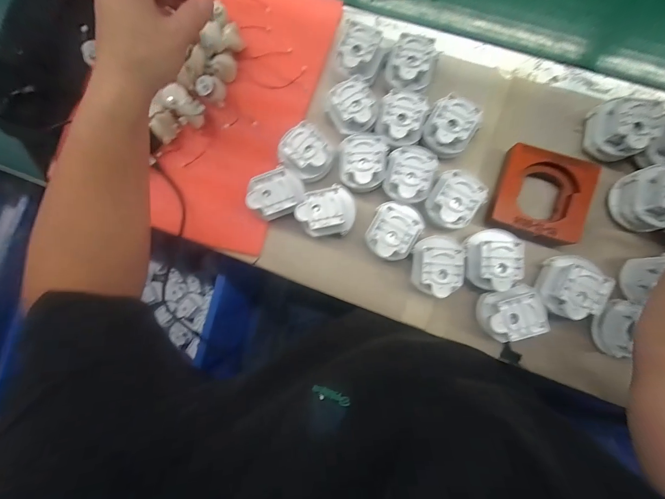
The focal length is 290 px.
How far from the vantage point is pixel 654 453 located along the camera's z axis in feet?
0.75

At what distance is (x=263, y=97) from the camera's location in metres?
0.40

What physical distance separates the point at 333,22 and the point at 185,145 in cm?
26.7

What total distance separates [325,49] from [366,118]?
0.15m

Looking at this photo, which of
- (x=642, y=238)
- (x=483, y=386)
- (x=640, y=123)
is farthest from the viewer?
(x=642, y=238)

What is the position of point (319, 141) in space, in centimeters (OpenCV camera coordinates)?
(-1.6, -13.0, 35.3)

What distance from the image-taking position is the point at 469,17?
1.299ft

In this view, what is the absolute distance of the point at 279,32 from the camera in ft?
1.35

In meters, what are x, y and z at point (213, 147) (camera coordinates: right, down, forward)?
(-0.165, -0.142, 0.409)

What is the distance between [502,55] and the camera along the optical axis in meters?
0.39

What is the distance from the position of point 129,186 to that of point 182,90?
191 millimetres

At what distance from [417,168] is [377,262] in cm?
12.6

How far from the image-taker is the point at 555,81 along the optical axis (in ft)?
1.24

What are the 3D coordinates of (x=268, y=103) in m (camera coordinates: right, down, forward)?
(-0.087, -0.197, 0.398)

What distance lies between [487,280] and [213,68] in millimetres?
428

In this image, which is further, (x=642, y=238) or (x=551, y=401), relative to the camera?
(x=642, y=238)

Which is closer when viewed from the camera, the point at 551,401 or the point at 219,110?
the point at 551,401

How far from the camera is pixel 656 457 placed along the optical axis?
22.7 cm

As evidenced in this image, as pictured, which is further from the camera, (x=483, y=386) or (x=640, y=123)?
(x=640, y=123)

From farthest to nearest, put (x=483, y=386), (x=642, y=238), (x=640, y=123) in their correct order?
(x=642, y=238) > (x=640, y=123) > (x=483, y=386)

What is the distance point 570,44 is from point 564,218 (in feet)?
0.78

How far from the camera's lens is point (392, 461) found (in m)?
0.19

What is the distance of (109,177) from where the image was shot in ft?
0.84
